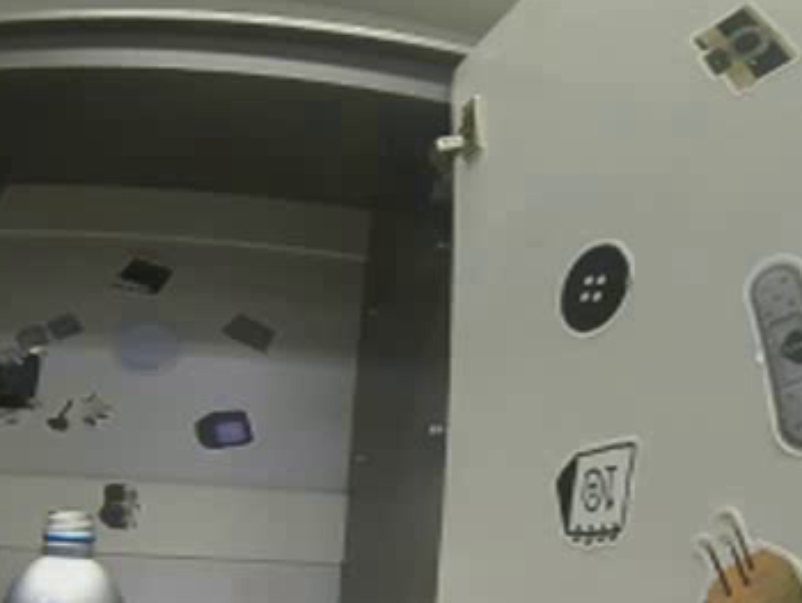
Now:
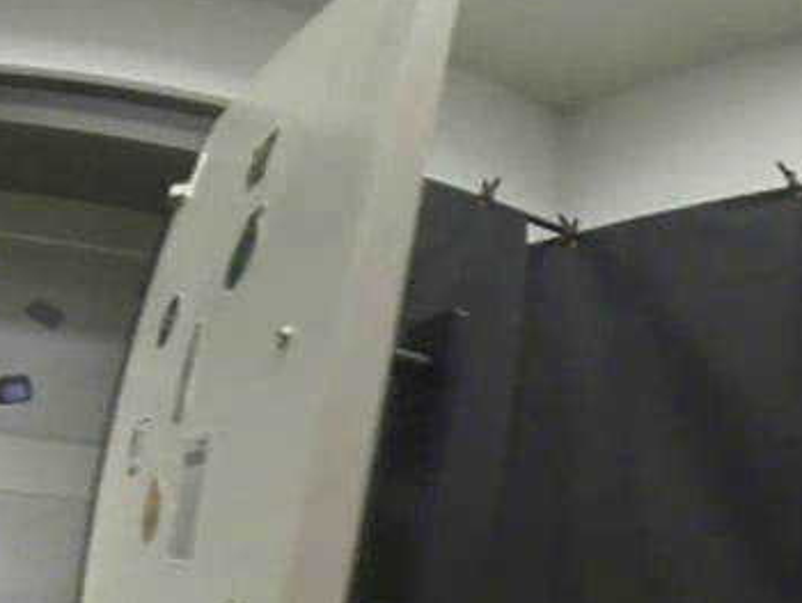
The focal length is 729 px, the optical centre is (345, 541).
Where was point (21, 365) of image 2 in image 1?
[232, 398]
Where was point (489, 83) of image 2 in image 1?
hidden
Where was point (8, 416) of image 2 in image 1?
[224, 463]
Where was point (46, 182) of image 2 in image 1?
[227, 169]
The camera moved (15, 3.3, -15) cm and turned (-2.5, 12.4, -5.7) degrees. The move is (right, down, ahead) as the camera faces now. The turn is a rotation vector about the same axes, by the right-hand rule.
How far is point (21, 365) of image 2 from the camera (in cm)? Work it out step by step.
In image 1: (232, 398)
Lens distortion: too large to triangulate
Estimated depth ≈ 77.1 cm
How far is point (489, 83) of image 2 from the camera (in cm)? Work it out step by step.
In image 1: hidden, so can't triangulate
Estimated depth ≈ 163.5 cm
